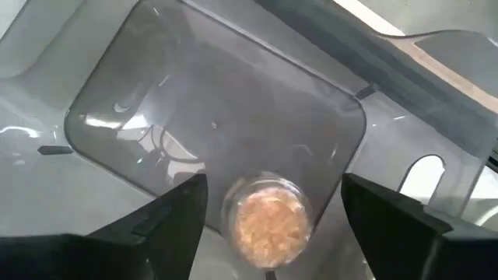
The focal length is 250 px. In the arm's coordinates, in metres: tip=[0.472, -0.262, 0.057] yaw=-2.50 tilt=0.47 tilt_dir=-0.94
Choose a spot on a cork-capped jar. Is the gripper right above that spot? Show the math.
Cork-capped jar: at (267, 222)
Going straight down, the gripper lands at: (278, 184)
Gap right in the picture ~ -0.006 m
Gap up in the picture ~ -0.014 m
Picture right, in the arm's axes = (cos(yaw), sin(yaw)) = (cos(-2.50), sin(-2.50)) = (-0.801, -0.598)
Picture up, in the arm's axes = (-sin(yaw), cos(yaw)) = (0.598, -0.801)
Move = gap right * picture right + gap up * picture up = -0.006 * (-0.801, -0.598) + (-0.014) * (0.598, -0.801) = (-0.004, 0.015) m
Goal = tip + move = (0.472, -0.262) + (-0.004, 0.015) = (0.468, -0.247) m
Length of the move = sqrt((-0.004)**2 + 0.015**2) = 0.016 m
Lined up (within 0.02 m)? 0.016 < 0.02, so yes
